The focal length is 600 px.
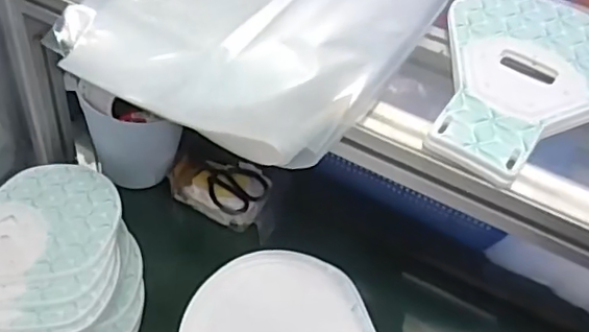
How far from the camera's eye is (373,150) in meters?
0.496

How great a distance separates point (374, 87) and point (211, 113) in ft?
0.451

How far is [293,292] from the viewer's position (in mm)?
585

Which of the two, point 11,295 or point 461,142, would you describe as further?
point 11,295

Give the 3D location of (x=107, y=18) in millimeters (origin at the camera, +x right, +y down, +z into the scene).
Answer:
(-174, -137, 539)

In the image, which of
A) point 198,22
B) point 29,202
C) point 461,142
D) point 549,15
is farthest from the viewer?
point 29,202

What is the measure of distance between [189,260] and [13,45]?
15.95 inches

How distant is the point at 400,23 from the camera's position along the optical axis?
0.554 m

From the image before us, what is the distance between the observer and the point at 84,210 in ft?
2.227

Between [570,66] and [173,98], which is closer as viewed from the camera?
[173,98]

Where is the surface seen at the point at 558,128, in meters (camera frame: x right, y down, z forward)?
(0.207, -0.031, 0.504)

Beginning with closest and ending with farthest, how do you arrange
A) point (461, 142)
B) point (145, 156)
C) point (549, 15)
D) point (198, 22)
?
point (461, 142) < point (198, 22) < point (549, 15) < point (145, 156)

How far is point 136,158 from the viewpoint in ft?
2.513

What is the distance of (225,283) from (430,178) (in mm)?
213

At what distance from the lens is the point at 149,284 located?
0.876 metres

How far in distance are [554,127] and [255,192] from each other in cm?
38.3

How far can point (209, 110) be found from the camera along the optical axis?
0.478 m

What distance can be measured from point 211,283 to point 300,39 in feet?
0.786

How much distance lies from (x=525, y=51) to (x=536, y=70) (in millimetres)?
22

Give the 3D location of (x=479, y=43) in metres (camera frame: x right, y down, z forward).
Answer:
(0.165, -0.112, 0.562)

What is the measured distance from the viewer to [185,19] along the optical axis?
21.49 inches

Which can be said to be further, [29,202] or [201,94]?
[29,202]

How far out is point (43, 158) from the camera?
767mm
